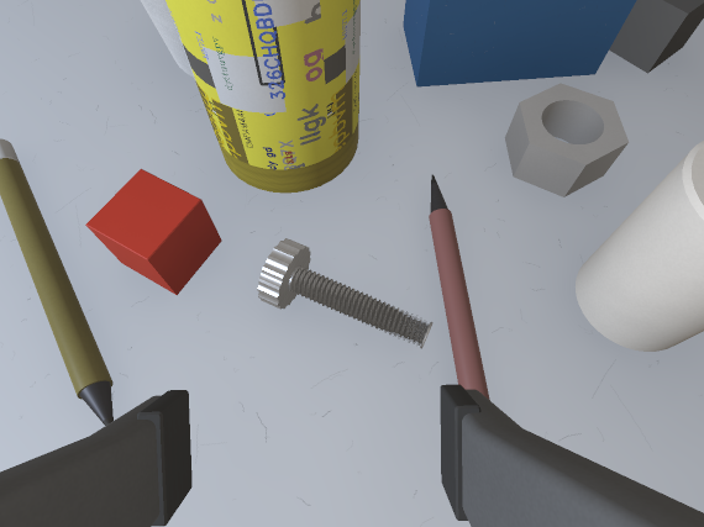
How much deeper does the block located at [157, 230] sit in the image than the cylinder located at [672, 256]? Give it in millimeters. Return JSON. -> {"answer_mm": 29}
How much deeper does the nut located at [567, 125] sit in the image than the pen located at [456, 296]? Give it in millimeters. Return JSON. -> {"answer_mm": 40}
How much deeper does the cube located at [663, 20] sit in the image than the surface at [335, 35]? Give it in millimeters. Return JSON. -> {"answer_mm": 69}
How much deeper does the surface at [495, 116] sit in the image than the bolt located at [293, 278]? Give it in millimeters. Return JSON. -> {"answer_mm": 58}
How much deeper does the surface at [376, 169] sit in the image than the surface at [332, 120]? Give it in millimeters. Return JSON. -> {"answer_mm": 30}
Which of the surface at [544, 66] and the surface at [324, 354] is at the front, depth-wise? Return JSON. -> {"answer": "surface at [324, 354]"}
